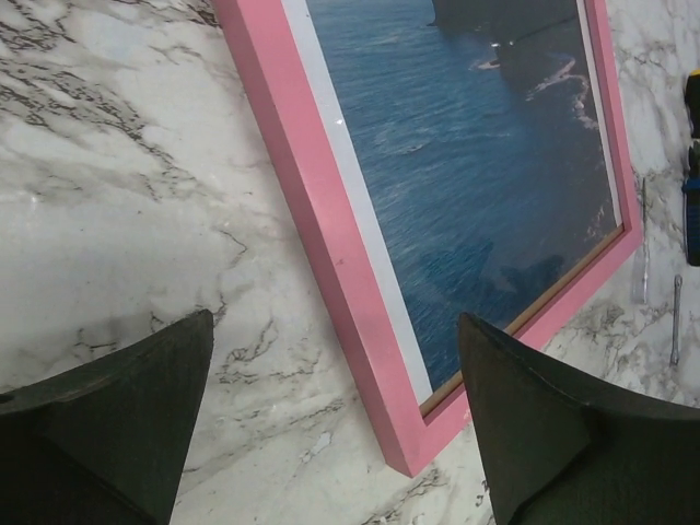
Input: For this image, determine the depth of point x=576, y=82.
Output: About 34.2 cm from the camera.
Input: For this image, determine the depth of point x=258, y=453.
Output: About 19.6 cm from the camera.
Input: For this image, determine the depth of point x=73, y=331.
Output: About 15.3 cm from the camera.
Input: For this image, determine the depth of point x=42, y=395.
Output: About 7.7 cm from the camera.
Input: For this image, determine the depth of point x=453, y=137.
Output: About 25.5 cm from the camera.
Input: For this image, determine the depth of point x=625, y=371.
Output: About 43.5 cm from the camera.
